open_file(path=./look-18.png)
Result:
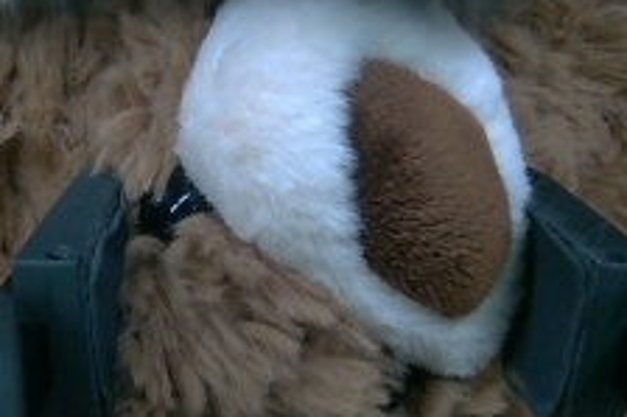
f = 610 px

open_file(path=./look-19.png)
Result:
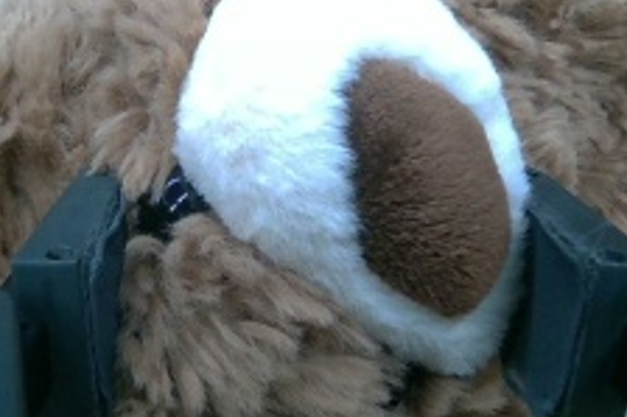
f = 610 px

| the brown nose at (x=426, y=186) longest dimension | 35 millimetres. |
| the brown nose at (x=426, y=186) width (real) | 21 millimetres. |
